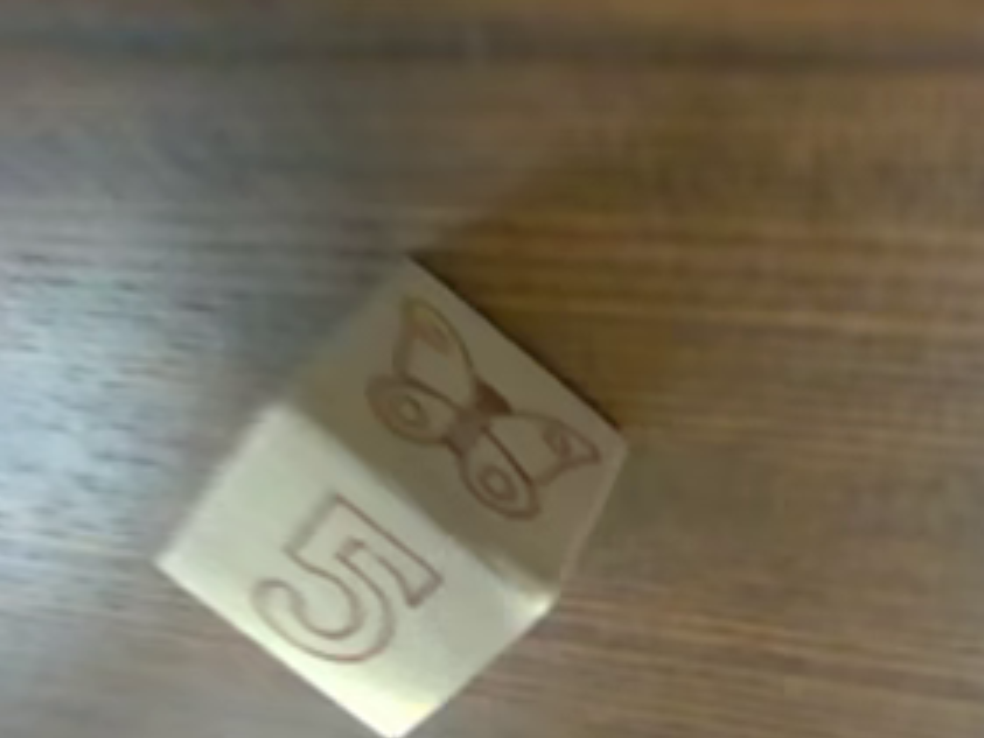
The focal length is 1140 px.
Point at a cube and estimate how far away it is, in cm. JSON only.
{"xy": [386, 529], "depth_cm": 10.4}
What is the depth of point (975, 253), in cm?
10.5
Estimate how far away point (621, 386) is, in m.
0.123
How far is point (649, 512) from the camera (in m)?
0.130
